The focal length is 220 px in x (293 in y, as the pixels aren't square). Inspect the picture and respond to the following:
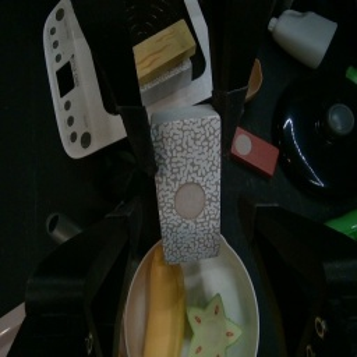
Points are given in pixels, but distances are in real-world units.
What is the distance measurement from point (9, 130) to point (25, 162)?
0.04 meters

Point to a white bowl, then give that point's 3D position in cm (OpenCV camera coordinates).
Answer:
(240, 297), at (5.8, 8.3, 20.4)

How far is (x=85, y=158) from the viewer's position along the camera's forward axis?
246 mm

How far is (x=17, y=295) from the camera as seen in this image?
216 millimetres

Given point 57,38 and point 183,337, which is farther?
point 57,38

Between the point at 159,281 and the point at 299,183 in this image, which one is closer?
the point at 159,281

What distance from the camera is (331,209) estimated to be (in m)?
0.23

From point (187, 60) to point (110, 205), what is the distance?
0.14m

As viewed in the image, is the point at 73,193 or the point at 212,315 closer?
the point at 212,315

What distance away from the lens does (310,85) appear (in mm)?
250

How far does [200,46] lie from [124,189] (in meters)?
0.14

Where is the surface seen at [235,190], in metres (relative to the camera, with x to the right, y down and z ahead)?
(0.061, 0.009, 0.237)

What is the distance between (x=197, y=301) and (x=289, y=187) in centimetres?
13.3

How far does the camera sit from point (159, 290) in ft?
0.62

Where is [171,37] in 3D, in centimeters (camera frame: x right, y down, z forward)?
(-0.7, -9.9, 20.2)

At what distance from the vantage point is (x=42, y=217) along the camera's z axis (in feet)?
0.77

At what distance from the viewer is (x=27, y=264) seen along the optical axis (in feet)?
0.73

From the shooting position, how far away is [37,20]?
0.30 metres
